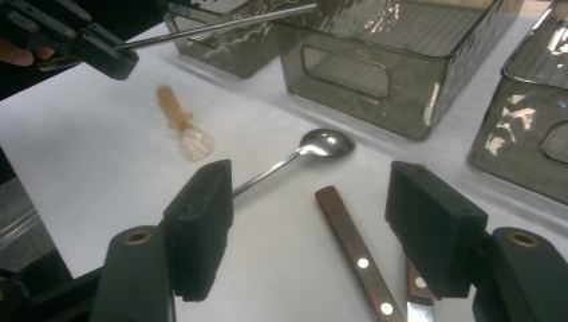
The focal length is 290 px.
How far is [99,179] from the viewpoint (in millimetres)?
269

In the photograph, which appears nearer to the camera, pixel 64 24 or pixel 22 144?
pixel 64 24

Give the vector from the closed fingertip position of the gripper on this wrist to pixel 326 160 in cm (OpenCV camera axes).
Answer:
(2.6, -0.7, 12.8)

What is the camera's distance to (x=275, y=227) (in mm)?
207

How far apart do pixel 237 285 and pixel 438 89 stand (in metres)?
0.187

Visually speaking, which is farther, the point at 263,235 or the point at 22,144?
the point at 22,144

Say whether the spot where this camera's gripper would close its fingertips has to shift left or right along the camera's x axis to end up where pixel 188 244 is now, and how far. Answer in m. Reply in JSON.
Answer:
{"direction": "left", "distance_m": 0.031}

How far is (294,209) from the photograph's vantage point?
0.214 meters

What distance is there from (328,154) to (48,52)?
0.231 m

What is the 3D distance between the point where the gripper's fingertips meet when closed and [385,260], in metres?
0.102

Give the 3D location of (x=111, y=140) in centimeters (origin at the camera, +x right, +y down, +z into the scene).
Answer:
(-18.1, -2.2, 30.5)

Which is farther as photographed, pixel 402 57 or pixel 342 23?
pixel 342 23

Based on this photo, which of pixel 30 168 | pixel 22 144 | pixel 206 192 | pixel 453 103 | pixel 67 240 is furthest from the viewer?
pixel 22 144

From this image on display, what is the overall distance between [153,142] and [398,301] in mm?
253

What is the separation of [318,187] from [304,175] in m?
0.016

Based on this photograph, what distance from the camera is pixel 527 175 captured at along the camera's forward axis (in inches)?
7.38

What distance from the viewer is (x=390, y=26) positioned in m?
0.367

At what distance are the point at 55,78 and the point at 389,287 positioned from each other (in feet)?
1.662

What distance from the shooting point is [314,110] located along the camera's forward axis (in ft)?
0.937

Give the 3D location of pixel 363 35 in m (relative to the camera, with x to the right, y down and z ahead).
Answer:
(0.100, -0.157, 0.362)

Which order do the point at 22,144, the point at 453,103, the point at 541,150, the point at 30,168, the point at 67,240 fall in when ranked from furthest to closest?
the point at 22,144 → the point at 30,168 → the point at 453,103 → the point at 67,240 → the point at 541,150

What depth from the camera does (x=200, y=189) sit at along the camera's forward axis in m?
0.080

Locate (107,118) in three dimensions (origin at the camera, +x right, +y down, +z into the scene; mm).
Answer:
(-202, -49, 333)

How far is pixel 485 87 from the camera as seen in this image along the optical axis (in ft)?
0.881

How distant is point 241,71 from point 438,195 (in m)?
0.296

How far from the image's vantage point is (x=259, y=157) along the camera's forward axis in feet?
0.837

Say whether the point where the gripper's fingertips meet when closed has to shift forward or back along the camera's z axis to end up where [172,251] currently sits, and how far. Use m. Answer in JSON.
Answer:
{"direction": "back", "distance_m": 0.043}
